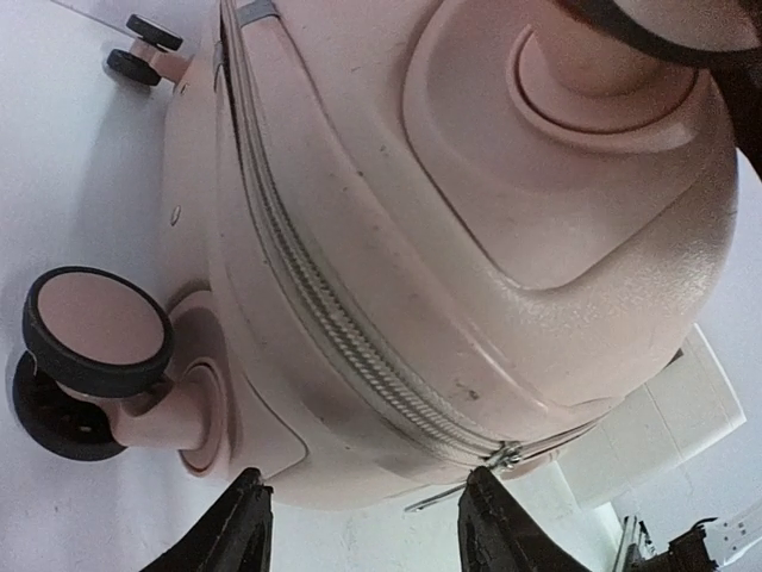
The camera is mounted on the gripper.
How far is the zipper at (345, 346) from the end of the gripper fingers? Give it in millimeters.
39 mm.
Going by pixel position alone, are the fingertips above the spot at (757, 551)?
Yes.
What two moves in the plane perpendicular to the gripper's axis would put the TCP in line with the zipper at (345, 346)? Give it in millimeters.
4 mm to the left / 38 mm up.
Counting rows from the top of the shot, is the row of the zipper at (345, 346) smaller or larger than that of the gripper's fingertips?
Smaller.
